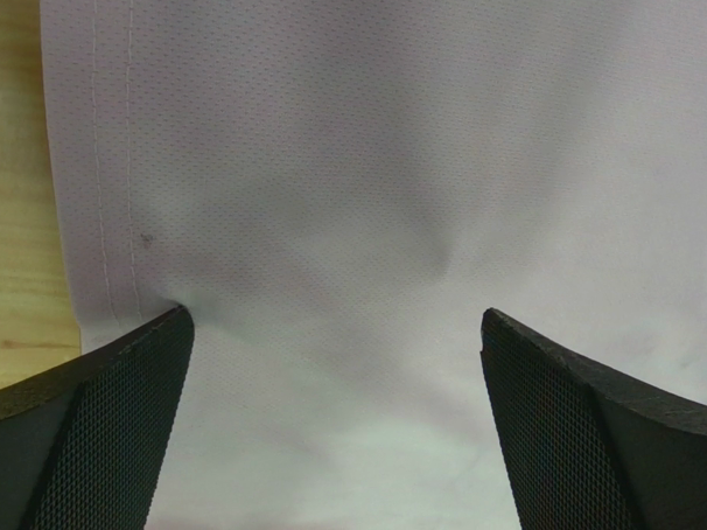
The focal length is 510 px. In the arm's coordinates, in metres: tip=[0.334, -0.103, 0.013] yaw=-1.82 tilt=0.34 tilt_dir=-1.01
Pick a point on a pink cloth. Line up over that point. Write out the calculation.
Pink cloth: at (372, 153)
Going straight down, the gripper lands at: (327, 297)
Error right in the picture ~ 0.012 m
Error up in the picture ~ 0.046 m
Picture right, in the arm's axes = (cos(yaw), sin(yaw)) = (cos(-1.82), sin(-1.82)) = (-0.247, -0.969)
Picture up, in the arm's axes = (-sin(yaw), cos(yaw)) = (0.969, -0.247)
Move = error right * picture right + error up * picture up = 0.012 * (-0.247, -0.969) + 0.046 * (0.969, -0.247) = (0.042, -0.023) m
New position = tip + move = (0.334, -0.103) + (0.042, -0.023) = (0.376, -0.126) m
Distance to move = sqrt(0.042**2 + (-0.023)**2) = 0.048 m
Lined up before the move (within 0.02 m)? 0.048 >= 0.02, so no
